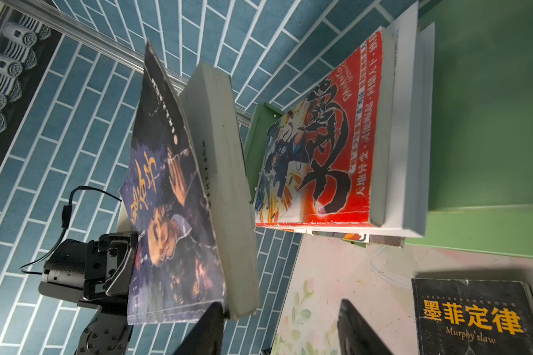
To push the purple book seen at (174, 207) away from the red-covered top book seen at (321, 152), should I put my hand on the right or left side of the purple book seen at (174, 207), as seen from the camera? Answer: right
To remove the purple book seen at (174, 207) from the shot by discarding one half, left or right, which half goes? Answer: left
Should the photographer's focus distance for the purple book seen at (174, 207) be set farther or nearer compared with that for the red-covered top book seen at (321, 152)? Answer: nearer
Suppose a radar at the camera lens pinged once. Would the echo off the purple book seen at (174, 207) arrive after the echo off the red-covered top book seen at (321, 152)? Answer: no
